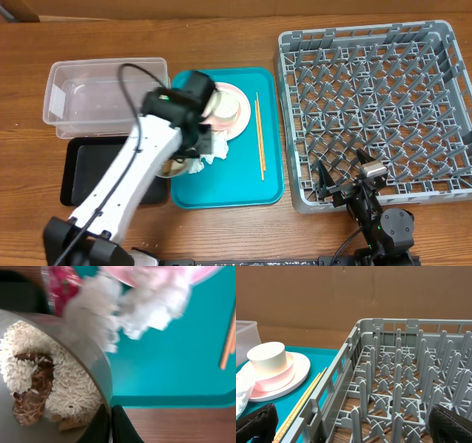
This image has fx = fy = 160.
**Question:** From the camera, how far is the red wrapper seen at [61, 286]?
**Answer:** 18 centimetres

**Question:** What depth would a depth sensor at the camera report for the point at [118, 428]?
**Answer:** 6 centimetres

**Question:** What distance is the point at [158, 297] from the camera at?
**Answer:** 16 centimetres

